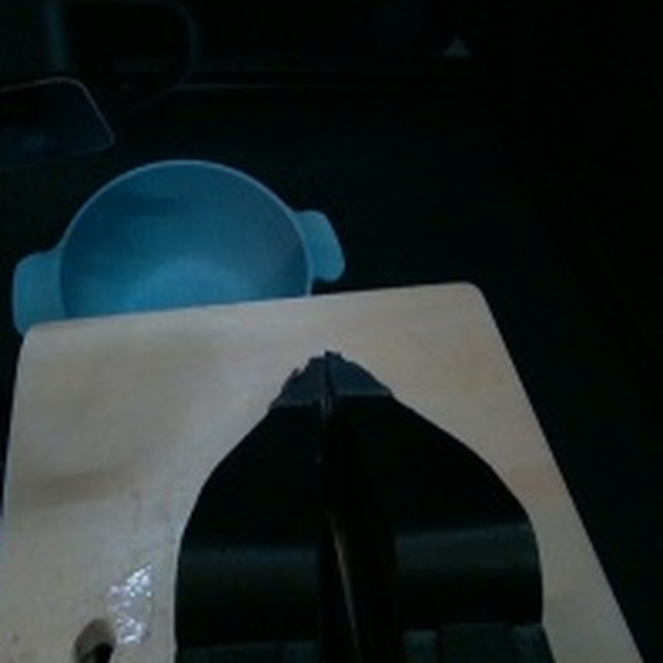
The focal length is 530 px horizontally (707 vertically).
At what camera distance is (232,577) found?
7.1cm

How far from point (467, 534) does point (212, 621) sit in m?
0.036

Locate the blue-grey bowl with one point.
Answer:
[172, 252]

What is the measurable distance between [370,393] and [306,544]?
0.151ft

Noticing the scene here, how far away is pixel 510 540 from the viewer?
0.075 m

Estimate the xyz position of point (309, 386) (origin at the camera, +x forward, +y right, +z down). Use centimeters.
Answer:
(12.0, -0.5, 0.9)

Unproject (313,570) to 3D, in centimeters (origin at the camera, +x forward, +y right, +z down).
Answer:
(7.2, -0.3, 2.5)

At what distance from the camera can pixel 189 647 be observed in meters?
0.070

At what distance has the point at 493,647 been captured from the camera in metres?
0.072

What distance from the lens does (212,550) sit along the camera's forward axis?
0.236ft

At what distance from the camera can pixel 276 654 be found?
0.232 feet

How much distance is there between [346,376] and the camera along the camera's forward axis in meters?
0.125

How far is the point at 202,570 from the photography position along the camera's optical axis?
71 mm
